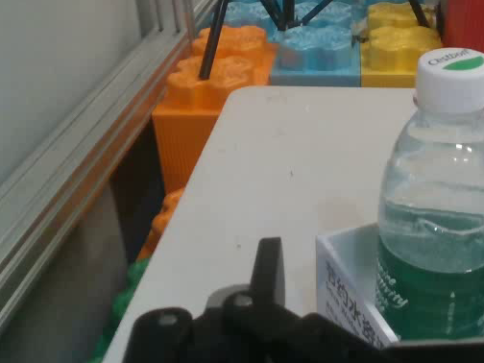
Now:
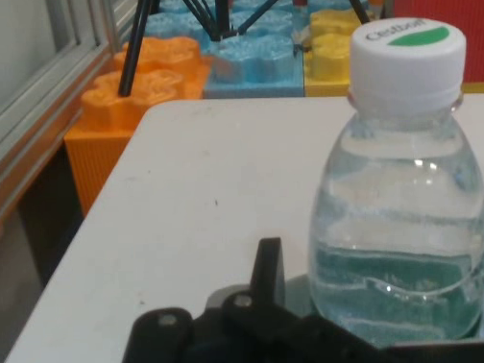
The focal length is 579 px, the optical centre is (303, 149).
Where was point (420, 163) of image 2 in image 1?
[460, 147]
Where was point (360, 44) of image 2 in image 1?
[424, 67]
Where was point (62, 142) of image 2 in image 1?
[150, 117]
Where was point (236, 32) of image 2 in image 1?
[300, 22]
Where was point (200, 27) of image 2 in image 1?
[267, 16]
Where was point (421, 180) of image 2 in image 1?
[460, 158]
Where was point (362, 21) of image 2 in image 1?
[417, 17]
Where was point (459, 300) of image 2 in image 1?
[482, 241]
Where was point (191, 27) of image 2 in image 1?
[259, 16]
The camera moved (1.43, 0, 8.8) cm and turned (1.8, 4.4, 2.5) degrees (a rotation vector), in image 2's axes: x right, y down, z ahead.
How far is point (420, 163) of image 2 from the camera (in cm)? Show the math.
Same point in image 1: (460, 147)
Lens distortion: small
Without the rotation = (460, 147) rotated by (-1.8, -4.4, -2.5) degrees = (413, 159)
Parallax in x = 413 − 420 = -7 px, too small to triangulate
Depth ≈ 16.8 cm
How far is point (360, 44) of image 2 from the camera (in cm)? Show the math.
Same point in image 1: (424, 67)
Lens distortion: small
Without the rotation = (424, 67) rotated by (-1.8, -4.4, -2.5) degrees = (375, 82)
Parallax in y = 82 − 44 = 38 px
Pixels from centre = 82 − 149 = -67 px
Depth = (focal length × move down − pixels from centre × move ahead) / parallax = (579 × 0 − (-67) × 8.8) / 38 = (0 − (-589.6)) / 38 = 589.6 / 38 = 15.5 cm
